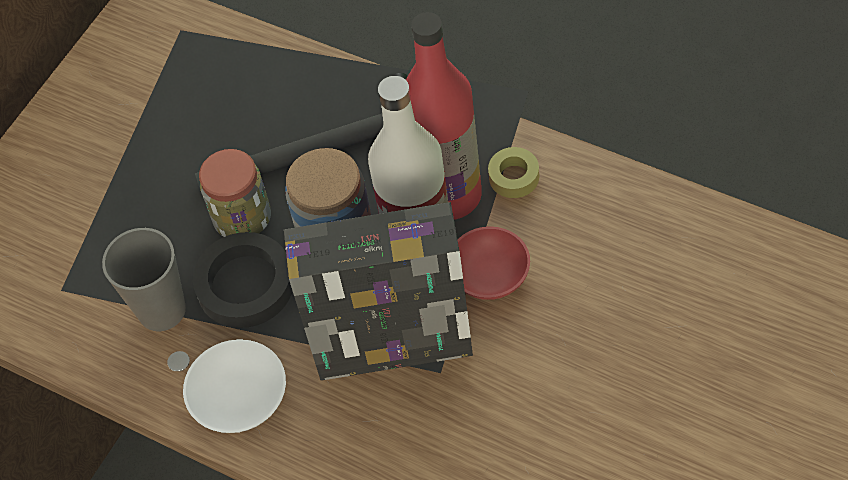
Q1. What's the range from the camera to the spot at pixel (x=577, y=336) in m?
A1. 1.72

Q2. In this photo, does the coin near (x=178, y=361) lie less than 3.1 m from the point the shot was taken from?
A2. yes

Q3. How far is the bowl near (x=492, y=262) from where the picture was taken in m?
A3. 1.77

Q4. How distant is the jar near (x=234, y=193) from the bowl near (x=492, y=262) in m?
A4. 0.29

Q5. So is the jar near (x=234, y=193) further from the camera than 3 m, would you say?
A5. no

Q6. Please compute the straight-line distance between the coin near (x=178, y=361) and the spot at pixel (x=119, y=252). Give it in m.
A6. 0.14

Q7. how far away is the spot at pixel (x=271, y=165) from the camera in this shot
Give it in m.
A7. 1.85

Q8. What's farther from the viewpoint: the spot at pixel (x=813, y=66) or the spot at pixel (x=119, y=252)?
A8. spot at pixel (x=813, y=66)

